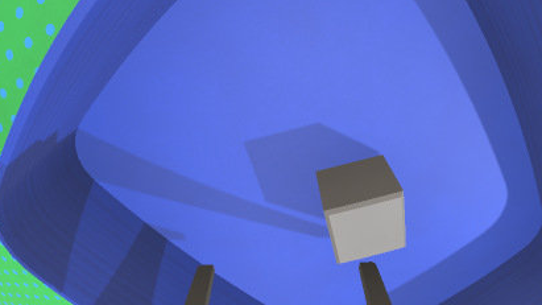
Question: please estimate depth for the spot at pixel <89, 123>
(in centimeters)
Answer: 10.2 centimeters

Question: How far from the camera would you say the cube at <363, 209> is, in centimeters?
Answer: 8.8 centimeters

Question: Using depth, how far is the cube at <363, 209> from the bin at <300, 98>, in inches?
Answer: 1.5 inches

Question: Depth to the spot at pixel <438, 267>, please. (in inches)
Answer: 5.4 inches

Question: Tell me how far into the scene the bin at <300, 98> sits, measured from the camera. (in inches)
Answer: 3.8 inches

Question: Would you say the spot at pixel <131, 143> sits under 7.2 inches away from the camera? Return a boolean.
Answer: True

